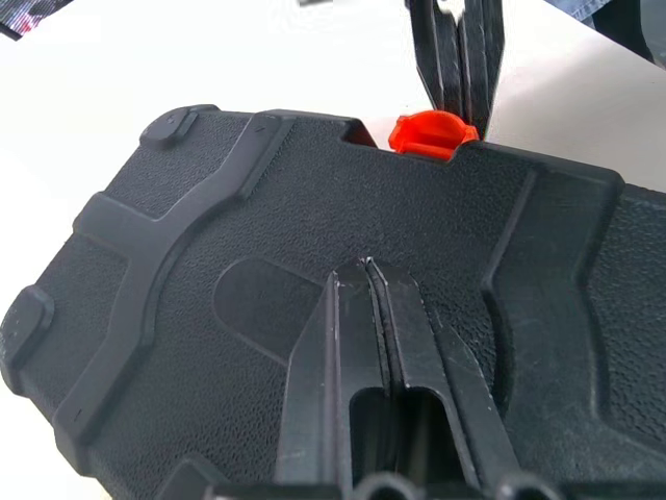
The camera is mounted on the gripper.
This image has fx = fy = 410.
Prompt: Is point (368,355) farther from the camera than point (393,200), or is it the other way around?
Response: Point (393,200)

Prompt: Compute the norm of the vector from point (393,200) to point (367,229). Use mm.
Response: 11 mm

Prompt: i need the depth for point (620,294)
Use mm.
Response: 87 mm

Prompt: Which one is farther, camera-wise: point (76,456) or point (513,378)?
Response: Point (76,456)

